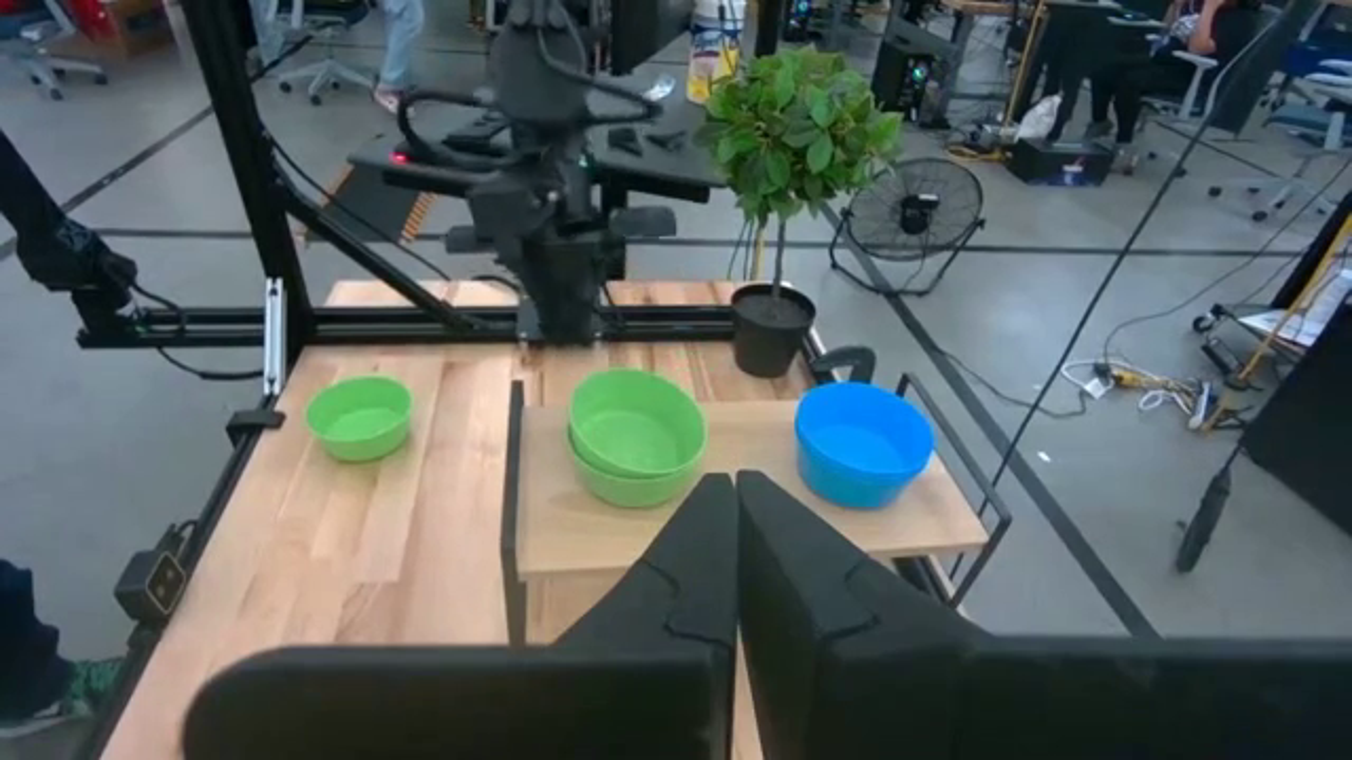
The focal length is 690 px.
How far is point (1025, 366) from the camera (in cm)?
254.8
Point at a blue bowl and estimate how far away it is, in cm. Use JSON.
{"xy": [867, 435], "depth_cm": 62.8}
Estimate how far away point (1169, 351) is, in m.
2.73
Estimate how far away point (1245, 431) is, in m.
2.22
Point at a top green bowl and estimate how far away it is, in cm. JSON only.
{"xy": [636, 419], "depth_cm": 63.2}
